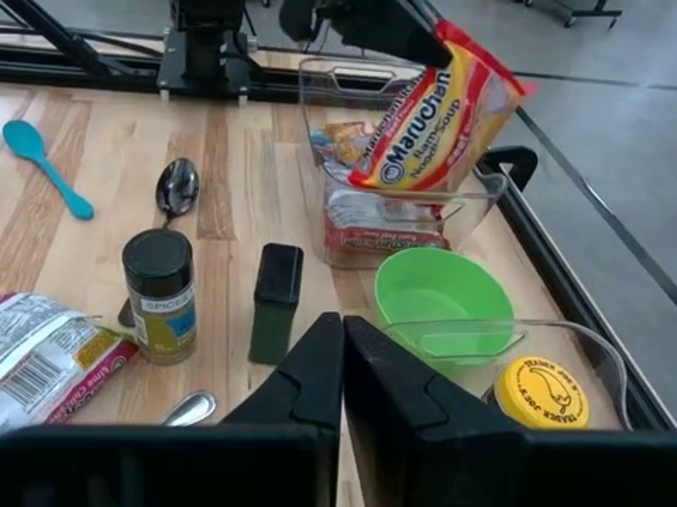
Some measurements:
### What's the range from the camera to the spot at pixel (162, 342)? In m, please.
Its depth is about 0.323 meters.

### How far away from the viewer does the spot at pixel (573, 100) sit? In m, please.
Its depth is about 3.249 meters.

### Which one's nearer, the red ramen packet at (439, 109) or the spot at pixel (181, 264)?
The spot at pixel (181, 264) is nearer.

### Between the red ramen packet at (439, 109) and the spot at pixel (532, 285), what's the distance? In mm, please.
That's roughly 226 millimeters.

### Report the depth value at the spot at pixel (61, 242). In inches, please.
It's 16.1 inches away.

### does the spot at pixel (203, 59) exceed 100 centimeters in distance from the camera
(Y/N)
N

